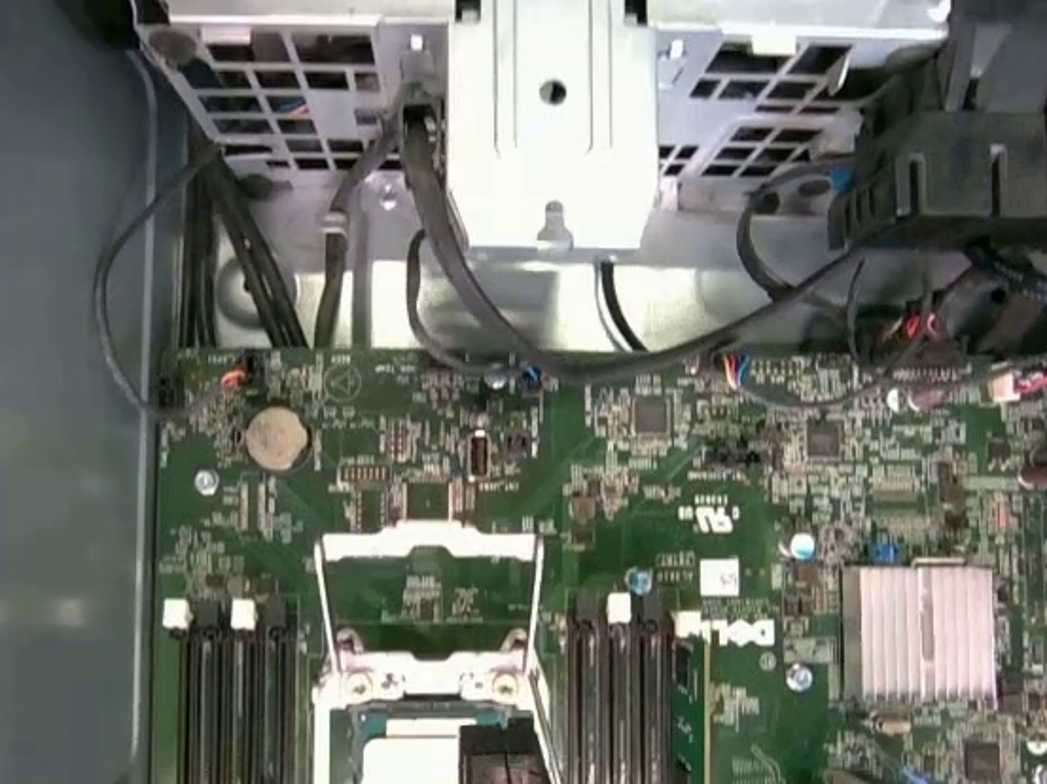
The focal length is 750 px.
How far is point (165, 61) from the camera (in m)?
0.189
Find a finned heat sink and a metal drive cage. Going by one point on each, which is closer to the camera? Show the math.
Finned heat sink: at (917, 629), depth ≈ 23.8 cm
Metal drive cage: at (548, 97), depth ≈ 17.4 cm
Depths: 17.4 < 23.8
Answer: metal drive cage
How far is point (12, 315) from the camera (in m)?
0.167
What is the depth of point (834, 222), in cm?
20.7
